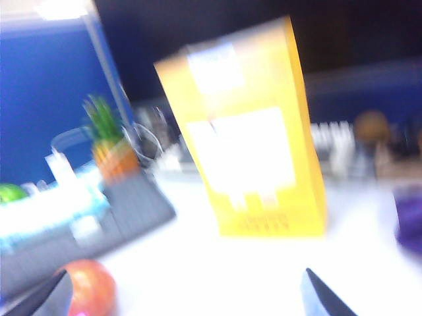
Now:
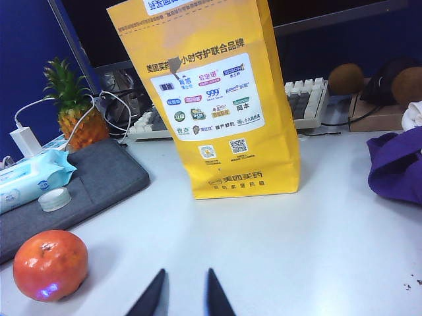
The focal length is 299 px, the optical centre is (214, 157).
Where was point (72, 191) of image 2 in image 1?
[101, 220]
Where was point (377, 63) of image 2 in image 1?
[403, 110]
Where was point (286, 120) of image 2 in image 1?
[313, 167]
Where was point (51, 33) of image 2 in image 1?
[92, 68]
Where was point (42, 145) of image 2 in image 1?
[74, 170]
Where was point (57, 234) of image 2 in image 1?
[88, 264]
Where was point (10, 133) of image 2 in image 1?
[45, 158]
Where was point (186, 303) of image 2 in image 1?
out of view
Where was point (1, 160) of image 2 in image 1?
[35, 184]
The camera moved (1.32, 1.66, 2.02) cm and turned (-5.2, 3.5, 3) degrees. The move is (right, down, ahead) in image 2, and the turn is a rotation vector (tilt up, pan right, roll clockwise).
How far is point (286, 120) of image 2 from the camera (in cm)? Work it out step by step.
In image 1: (313, 167)
Lens distortion: small
Corrected for the turn = (313, 167) rotated by (5.2, -3.5, -3) degrees = (293, 135)
Disparity in y = 135 − 120 = 15 px
Pixels from centre = 135 − 157 = -22 px
Depth = (focal length × move down − pixels from centre × move ahead) ÷ disparity = (299 × 1.66 − (-22) × 2.02) ÷ 15 = (496.34 − (-44.44)) ÷ 15 = 540.78 ÷ 15 = 36.1 cm
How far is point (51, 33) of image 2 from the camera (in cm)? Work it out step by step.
In image 1: (92, 68)
Lens distortion: small
Corrected for the turn = (92, 68) rotated by (5.2, -3.5, -3) degrees = (60, 42)
Disparity in x = 60 − 51 = 9 px, too small to triangulate
Estimated depth ≈ 78.7 cm
